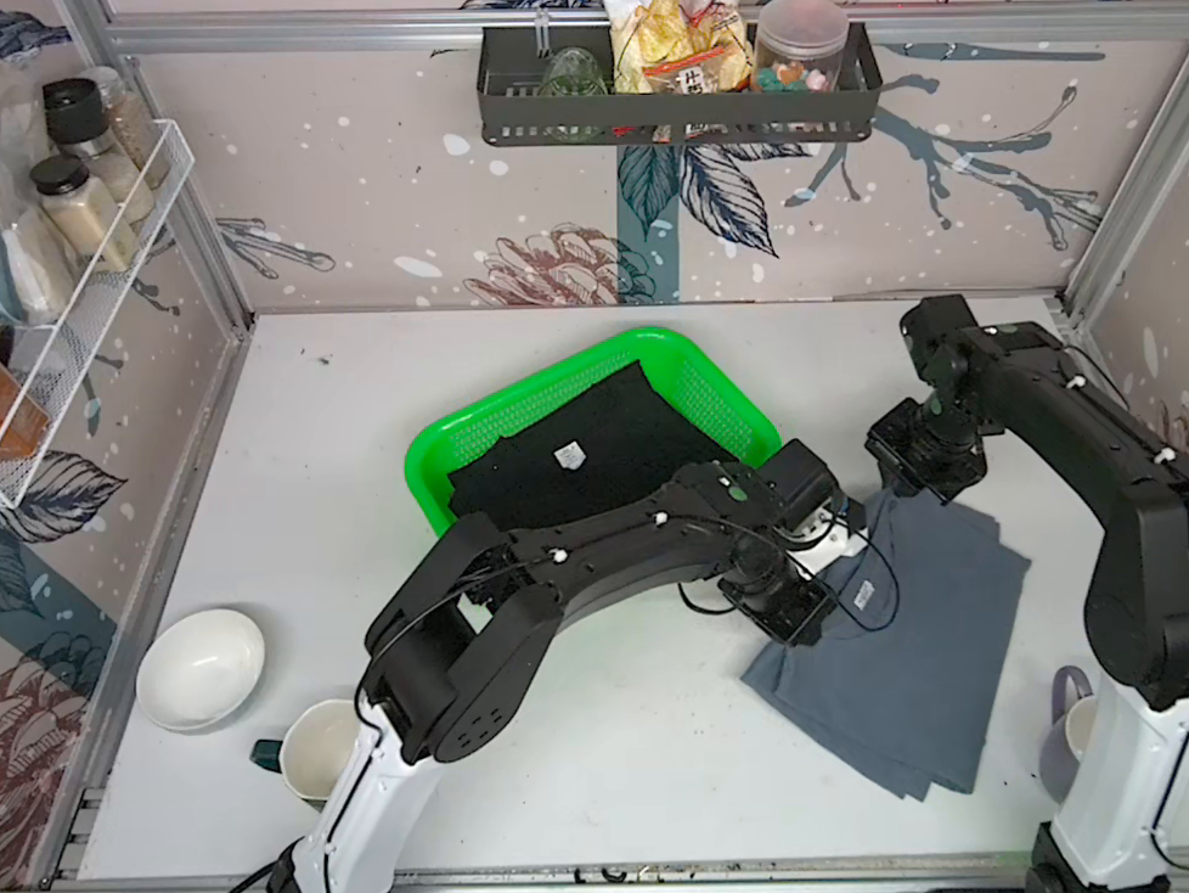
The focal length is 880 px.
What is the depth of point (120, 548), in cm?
101.0
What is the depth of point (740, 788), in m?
0.831
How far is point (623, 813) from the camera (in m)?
0.818
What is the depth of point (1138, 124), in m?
1.091
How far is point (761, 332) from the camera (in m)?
1.227
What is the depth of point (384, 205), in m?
1.160
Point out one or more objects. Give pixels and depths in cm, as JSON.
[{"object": "green glass jar", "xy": [575, 68], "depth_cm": 91.3}, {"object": "spice jar black lid", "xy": [75, 107], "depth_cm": 79.9}, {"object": "white wire rack", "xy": [127, 228], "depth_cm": 82.4}, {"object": "clear jar with lid", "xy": [805, 37], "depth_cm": 82.9}, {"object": "brown packet in rack", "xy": [6, 421], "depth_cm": 65.6}]
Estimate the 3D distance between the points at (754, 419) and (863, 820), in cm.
41.2
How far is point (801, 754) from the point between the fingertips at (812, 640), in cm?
10.7
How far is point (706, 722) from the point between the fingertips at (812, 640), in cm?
13.1
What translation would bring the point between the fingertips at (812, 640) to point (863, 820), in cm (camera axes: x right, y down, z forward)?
3.4, 14.9, -5.7
